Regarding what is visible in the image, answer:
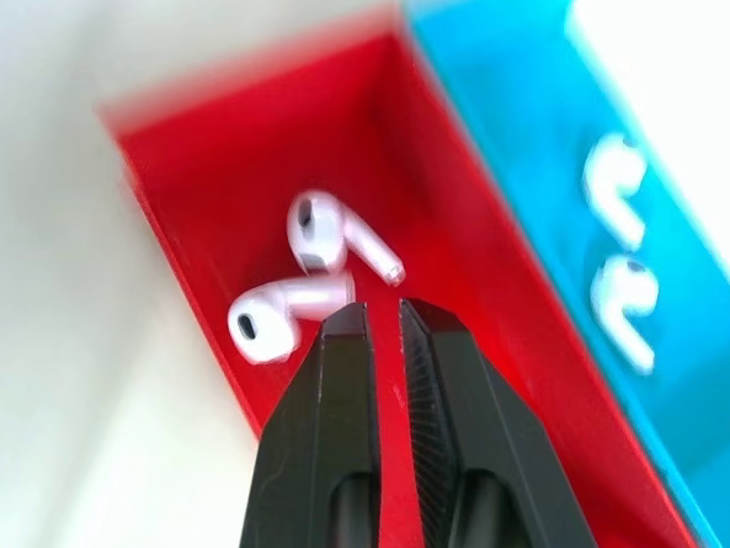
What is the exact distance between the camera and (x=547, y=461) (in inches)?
2.37

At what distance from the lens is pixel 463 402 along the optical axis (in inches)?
2.49

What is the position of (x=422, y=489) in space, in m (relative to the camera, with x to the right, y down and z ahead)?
(0.008, 0.032, 0.071)

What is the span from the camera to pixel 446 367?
0.07 m

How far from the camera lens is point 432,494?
6.5 cm

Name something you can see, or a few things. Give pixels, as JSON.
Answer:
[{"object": "red tray", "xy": [208, 191]}]

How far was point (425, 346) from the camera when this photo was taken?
0.241 ft

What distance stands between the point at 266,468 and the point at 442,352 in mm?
29

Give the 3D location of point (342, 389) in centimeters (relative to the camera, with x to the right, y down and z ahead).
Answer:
(-0.3, 1.5, 6.4)

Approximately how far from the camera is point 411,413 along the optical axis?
83mm

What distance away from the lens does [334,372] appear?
0.221 feet

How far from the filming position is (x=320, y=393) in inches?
2.53
